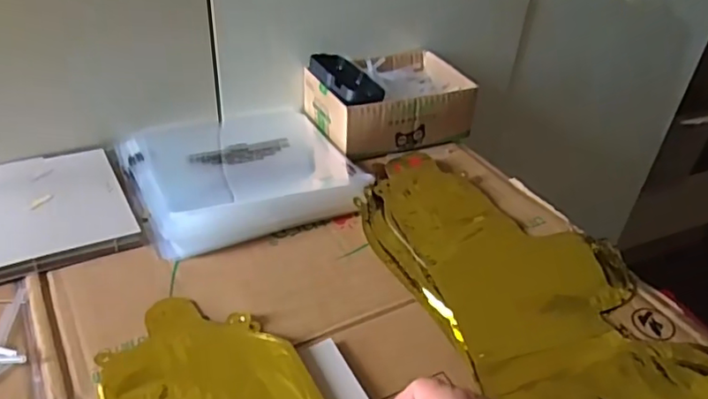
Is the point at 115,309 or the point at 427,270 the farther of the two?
the point at 427,270

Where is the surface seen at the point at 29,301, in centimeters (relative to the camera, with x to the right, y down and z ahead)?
(-27.8, 8.8, 50.6)

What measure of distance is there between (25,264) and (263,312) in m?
0.222

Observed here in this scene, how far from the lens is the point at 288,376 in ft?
1.443

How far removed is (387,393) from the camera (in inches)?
17.54

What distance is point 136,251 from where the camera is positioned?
0.567 metres

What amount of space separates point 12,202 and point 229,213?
21.6 cm

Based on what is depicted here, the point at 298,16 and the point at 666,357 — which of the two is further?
the point at 298,16

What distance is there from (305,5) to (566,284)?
1.707 ft

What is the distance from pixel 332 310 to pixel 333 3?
49.2cm

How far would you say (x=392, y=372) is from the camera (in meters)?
0.459

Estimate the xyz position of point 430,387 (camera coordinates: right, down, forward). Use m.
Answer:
(0.050, 0.123, 0.380)

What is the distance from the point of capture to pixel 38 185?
2.039 feet

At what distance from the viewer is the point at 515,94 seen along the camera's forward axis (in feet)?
5.707

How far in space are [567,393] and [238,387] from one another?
252 millimetres

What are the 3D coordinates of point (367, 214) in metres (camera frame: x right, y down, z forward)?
(0.014, 0.017, 0.615)

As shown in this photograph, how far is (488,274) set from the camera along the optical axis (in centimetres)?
56.0

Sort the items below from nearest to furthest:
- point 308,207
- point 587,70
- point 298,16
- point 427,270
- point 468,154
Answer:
point 427,270, point 308,207, point 468,154, point 298,16, point 587,70

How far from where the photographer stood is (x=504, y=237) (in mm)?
604

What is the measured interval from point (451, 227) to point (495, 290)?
0.098 metres

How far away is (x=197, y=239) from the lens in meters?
0.564

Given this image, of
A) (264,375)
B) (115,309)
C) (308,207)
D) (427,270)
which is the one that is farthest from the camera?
(308,207)
